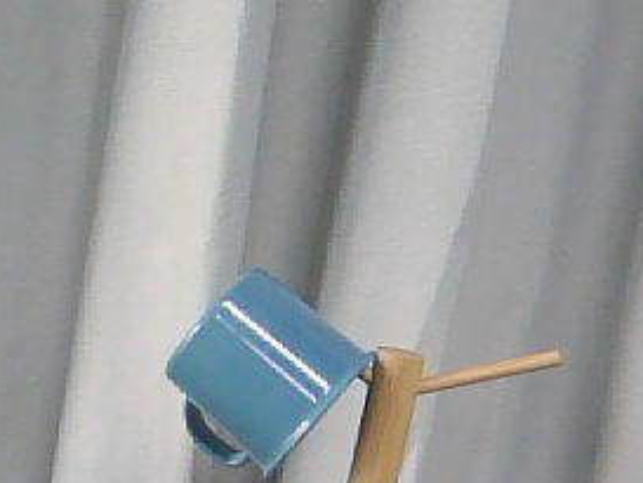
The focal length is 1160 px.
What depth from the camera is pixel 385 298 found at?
2.106ft

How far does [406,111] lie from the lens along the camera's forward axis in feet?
2.080

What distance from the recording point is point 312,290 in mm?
672

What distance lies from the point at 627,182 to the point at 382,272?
0.145 meters

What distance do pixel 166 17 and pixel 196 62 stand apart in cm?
3.0

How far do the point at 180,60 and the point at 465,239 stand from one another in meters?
0.182

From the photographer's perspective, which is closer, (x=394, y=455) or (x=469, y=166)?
(x=394, y=455)

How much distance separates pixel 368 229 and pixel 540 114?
0.363ft

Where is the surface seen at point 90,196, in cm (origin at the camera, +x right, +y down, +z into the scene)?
(-13.4, -2.6, 67.2)

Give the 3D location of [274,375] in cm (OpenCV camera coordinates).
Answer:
(-2.0, 5.6, 48.5)

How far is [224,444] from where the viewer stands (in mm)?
543

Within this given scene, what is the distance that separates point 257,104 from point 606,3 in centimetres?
19.5

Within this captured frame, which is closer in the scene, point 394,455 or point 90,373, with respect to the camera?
point 394,455

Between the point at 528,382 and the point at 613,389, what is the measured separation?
0.154 ft

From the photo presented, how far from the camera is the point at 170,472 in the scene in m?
0.654

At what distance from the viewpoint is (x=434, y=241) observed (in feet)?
2.086

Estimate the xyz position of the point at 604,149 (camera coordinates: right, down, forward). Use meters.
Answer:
(0.156, -0.050, 0.655)

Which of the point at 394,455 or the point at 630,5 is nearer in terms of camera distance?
the point at 394,455

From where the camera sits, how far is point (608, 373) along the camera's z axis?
66.0cm

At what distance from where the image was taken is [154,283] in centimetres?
64.7

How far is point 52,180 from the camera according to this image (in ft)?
2.210
